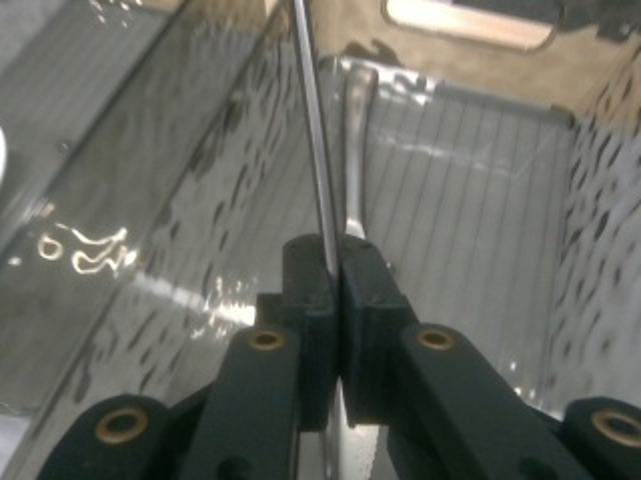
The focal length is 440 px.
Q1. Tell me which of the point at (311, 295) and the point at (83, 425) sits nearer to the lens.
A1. point at (83, 425)

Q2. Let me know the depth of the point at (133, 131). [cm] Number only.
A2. 17.1

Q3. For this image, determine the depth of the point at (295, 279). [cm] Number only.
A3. 8.3

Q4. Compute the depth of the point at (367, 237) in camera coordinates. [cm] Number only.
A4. 21.9

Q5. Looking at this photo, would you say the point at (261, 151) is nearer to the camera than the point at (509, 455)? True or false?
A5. False

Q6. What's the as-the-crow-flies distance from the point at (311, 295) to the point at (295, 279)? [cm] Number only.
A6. 0.6

